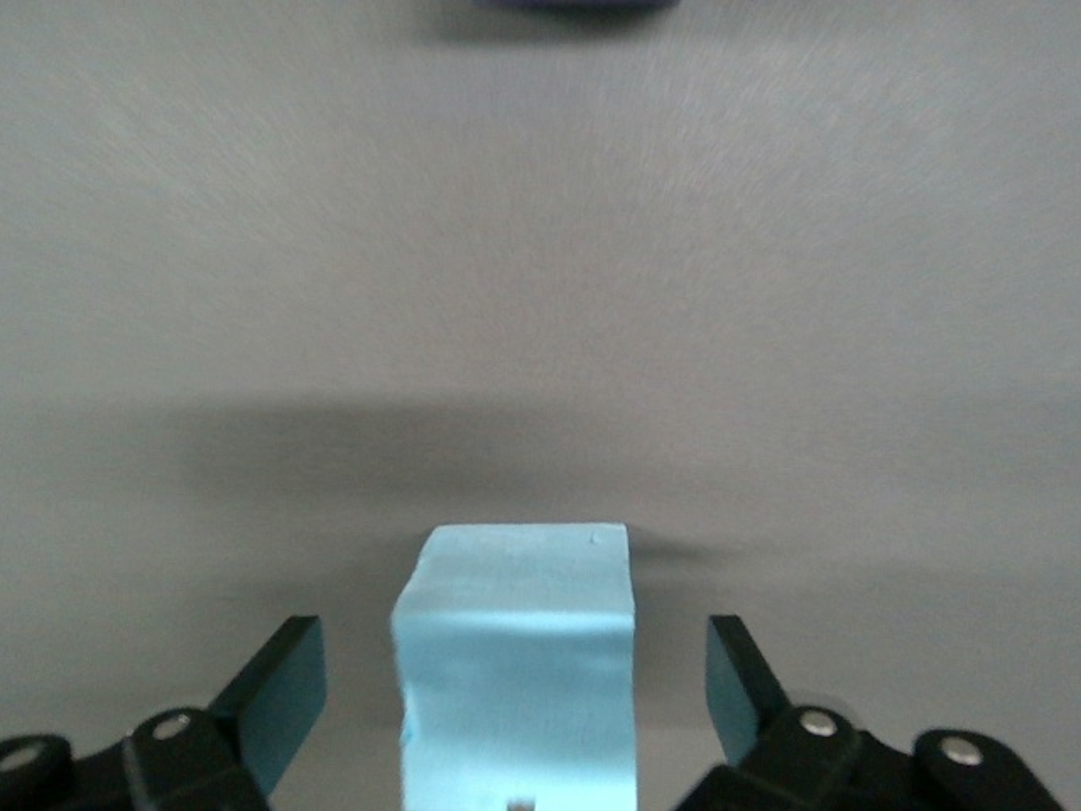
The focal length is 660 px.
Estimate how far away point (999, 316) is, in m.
0.201
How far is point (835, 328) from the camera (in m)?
0.202
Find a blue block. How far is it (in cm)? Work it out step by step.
Location: (517, 651)
Opposite edges: (398, 670), (633, 666)
Apparent size = √((633 - 398)² + (670 - 666)²) = 235 px
Actual size ≈ 5.4 cm
Depth = focal length × actual size / apparent size = 660 × 5.4 / 235 = 15.2 cm
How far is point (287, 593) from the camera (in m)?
0.223
